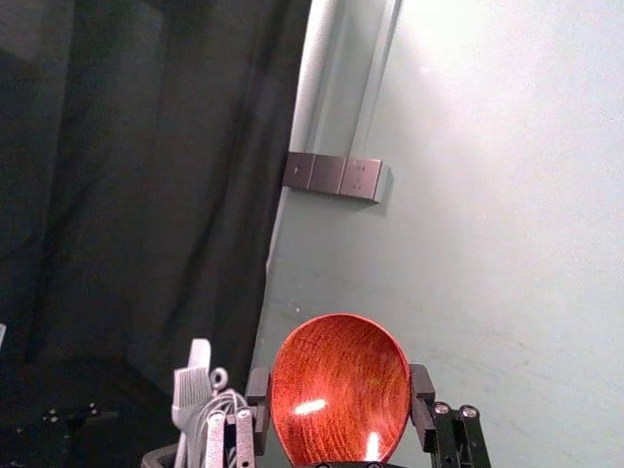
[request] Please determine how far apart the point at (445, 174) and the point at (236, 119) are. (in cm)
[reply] 48.4
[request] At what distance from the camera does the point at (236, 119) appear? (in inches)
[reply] 35.9
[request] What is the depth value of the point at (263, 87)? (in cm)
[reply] 94.8
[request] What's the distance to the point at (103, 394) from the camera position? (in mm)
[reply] 725
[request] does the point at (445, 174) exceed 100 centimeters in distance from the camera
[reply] No.
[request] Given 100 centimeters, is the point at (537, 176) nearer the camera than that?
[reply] Yes.
